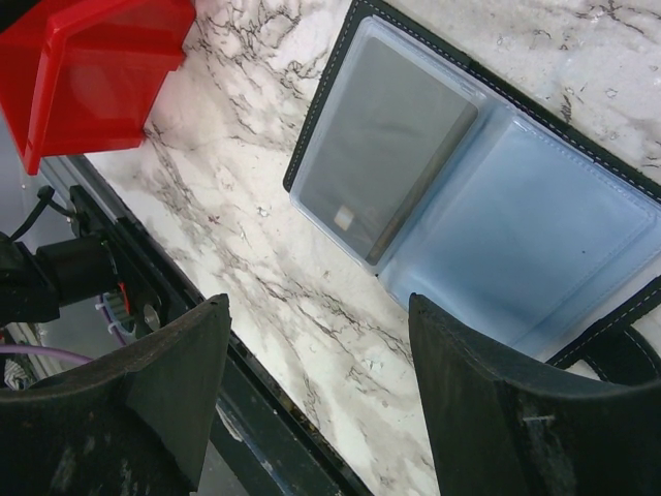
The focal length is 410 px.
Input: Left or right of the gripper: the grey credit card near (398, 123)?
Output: Right.
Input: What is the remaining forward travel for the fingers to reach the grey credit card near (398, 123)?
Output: Approx. 6cm.
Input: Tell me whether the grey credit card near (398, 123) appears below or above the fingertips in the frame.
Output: Above.
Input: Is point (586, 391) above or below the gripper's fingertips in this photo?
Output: Below.
